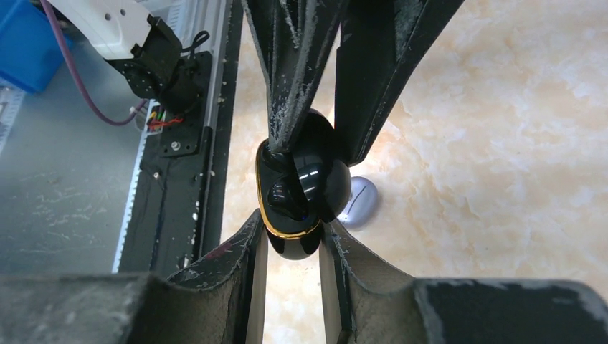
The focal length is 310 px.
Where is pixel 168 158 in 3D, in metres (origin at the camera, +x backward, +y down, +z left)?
(-0.482, -0.024, 0.211)

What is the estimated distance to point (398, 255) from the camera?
344 millimetres

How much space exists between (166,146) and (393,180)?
34.6 cm

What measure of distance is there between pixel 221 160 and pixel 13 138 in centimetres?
47.9

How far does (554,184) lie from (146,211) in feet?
1.698

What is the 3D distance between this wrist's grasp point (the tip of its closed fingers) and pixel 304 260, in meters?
0.237

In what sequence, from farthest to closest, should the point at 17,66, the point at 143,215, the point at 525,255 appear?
1. the point at 17,66
2. the point at 143,215
3. the point at 525,255

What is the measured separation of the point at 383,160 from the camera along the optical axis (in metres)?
0.389

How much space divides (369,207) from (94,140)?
0.497 m

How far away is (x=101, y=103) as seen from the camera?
57.9 cm

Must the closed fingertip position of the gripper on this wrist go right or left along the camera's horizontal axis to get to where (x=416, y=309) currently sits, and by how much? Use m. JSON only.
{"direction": "right", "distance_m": 0.017}

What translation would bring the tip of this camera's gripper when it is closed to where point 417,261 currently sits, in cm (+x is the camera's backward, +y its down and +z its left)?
(-18.7, 7.5, -12.7)

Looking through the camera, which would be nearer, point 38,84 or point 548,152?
point 548,152

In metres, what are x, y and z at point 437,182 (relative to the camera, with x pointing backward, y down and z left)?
(-0.361, 0.010, -0.156)

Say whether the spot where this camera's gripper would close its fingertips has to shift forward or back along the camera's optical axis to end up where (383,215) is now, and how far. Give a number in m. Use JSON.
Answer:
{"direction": "forward", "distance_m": 0.216}

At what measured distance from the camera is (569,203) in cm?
31.6

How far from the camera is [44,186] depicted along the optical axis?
1.762ft

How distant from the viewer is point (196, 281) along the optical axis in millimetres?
67

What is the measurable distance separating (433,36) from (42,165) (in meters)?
0.694

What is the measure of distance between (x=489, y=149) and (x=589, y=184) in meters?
0.098

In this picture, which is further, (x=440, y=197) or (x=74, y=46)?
(x=74, y=46)

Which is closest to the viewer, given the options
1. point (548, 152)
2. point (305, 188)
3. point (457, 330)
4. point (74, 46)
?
point (457, 330)

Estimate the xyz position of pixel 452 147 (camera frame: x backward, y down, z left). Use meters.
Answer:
(-0.371, -0.032, -0.177)

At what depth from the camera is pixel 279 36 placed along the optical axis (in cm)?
11.4

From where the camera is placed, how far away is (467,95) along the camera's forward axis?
1.275ft

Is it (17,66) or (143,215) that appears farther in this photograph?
(17,66)

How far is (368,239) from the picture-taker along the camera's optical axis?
36.0 centimetres
